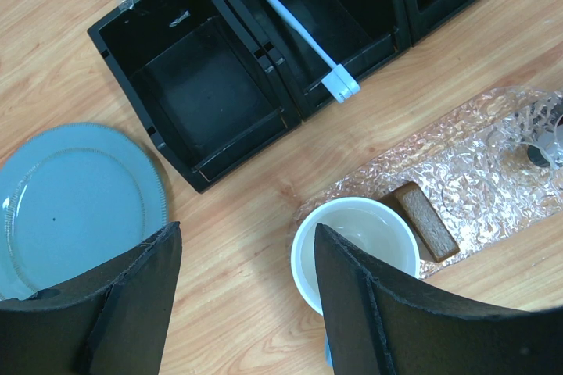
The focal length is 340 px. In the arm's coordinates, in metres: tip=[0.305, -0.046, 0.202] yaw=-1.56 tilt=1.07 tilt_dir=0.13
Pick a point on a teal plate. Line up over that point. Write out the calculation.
Teal plate: pixel (74, 207)
Where the gripper would land: (289, 239)
Offset right in the picture ≈ -0.235 m
Offset up in the picture ≈ 0.034 m
Picture right, in the arm's axes = (cos(yaw), sin(yaw)) = (cos(-1.56), sin(-1.56)) = (0.011, -1.000)
Picture up, in the arm's axes = (-sin(yaw), cos(yaw)) = (1.000, 0.011)
Move = offset right * picture right + offset up * picture up = -0.235 * (0.011, -1.000) + 0.034 * (1.000, 0.011) = (0.031, 0.235) m
New position = tip + move = (0.305, -0.046) + (0.031, 0.235) = (0.336, 0.189) m
Length of the move = sqrt(0.031^2 + 0.235^2) = 0.237 m
Lined up to begin with (within 0.02 m)? 0.237 >= 0.02, so no
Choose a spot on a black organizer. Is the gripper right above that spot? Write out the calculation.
Black organizer: pixel (220, 72)
Where the gripper would land: (289, 239)
Offset right in the picture ≈ -0.072 m
Offset up in the picture ≈ 0.180 m
Picture right, in the arm's axes = (cos(yaw), sin(yaw)) = (cos(-1.56), sin(-1.56)) = (0.011, -1.000)
Picture up, in the arm's axes = (-sin(yaw), cos(yaw)) = (1.000, 0.011)
Move = offset right * picture right + offset up * picture up = -0.072 * (0.011, -1.000) + 0.180 * (1.000, 0.011) = (0.179, 0.074) m
New position = tip + move = (0.305, -0.046) + (0.179, 0.074) = (0.484, 0.028) m
Length of the move = sqrt(0.179^2 + 0.074^2) = 0.194 m
Lined up (within 0.02 m)? 0.194 >= 0.02, so no
